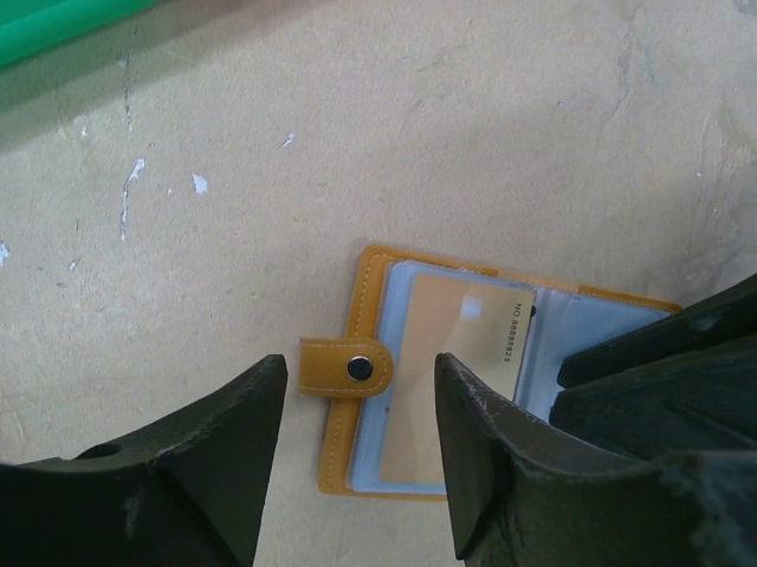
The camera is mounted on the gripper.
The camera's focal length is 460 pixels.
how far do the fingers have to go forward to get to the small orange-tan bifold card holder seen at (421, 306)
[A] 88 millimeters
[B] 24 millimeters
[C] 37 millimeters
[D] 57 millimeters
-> C
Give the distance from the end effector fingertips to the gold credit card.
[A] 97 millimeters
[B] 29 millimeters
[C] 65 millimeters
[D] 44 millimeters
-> C
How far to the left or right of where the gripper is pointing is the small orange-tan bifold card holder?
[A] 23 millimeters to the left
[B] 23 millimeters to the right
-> B
